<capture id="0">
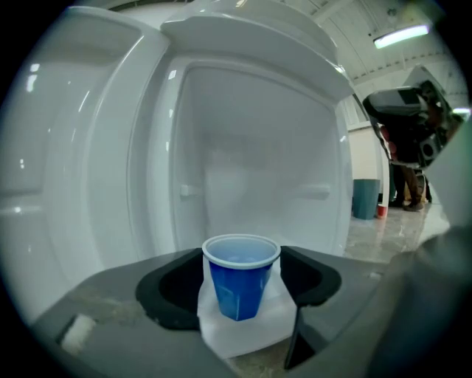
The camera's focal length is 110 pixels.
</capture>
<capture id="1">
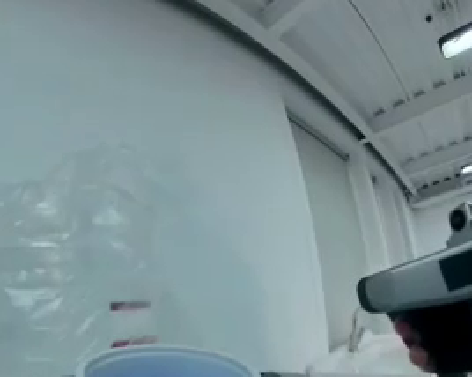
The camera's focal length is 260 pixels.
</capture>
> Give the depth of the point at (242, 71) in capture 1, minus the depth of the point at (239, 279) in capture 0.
1509 mm.
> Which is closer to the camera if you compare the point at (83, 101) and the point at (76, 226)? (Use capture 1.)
The point at (76, 226).
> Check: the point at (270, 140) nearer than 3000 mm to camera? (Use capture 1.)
Yes.
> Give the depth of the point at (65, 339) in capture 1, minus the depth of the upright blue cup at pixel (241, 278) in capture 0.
107 mm.
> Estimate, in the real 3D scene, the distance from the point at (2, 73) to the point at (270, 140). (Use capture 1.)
Roughly 1228 mm.
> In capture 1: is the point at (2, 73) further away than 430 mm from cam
Yes.
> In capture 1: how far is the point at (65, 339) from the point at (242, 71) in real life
Roughly 1644 mm.
